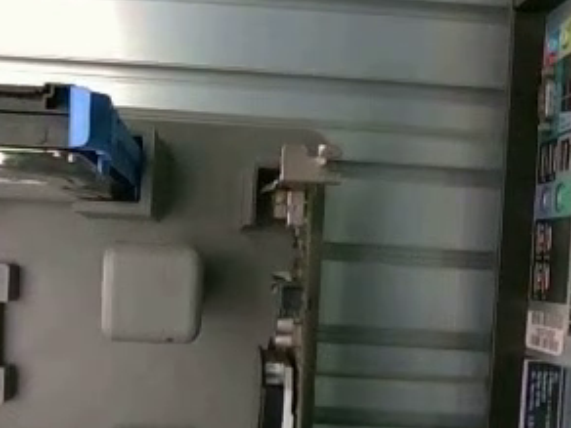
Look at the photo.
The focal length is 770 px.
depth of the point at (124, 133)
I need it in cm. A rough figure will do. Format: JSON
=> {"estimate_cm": 27}
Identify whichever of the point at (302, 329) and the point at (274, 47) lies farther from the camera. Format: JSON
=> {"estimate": "point at (274, 47)"}
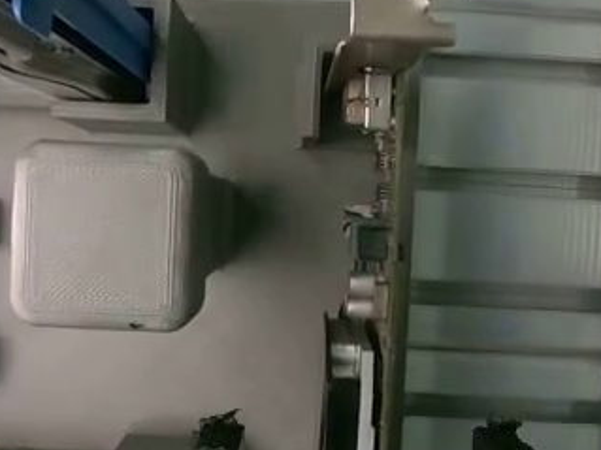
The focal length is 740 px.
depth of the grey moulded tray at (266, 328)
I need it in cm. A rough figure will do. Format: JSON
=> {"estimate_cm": 26}
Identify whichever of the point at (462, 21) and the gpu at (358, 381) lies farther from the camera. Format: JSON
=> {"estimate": "point at (462, 21)"}
